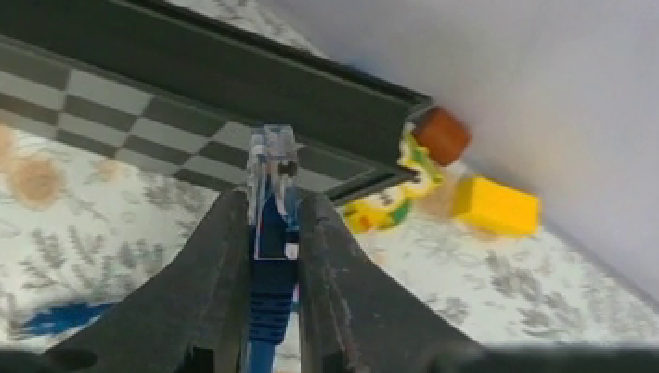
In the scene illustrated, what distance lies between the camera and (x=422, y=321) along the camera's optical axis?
0.287 feet

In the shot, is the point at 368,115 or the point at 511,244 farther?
the point at 511,244

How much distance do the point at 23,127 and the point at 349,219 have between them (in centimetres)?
20.4

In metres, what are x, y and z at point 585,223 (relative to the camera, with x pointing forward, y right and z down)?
(0.556, 0.171, 0.024)

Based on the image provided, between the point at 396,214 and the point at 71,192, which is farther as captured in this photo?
the point at 396,214

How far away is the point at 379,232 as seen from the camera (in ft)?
1.732

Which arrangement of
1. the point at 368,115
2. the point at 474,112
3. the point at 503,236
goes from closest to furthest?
the point at 368,115 < the point at 474,112 < the point at 503,236

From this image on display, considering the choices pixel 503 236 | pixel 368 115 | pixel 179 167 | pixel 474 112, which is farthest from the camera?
pixel 503 236

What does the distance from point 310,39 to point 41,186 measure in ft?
0.653

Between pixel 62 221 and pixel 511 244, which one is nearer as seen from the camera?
pixel 62 221

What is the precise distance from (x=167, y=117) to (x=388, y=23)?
0.167m

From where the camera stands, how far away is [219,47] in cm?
34.0

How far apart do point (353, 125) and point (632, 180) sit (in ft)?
0.679

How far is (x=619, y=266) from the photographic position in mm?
582

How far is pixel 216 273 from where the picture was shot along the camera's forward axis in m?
0.101

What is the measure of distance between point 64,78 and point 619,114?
0.936 feet

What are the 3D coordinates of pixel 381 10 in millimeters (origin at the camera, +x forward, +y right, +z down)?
(467, 30, -104)

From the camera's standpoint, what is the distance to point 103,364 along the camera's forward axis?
72 mm

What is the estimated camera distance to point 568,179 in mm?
520

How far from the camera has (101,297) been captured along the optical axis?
45.7cm

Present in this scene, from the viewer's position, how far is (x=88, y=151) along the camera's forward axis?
0.466 metres

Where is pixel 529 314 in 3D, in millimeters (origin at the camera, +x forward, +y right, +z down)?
(558, 133, 84)

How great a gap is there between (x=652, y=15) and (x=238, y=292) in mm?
305
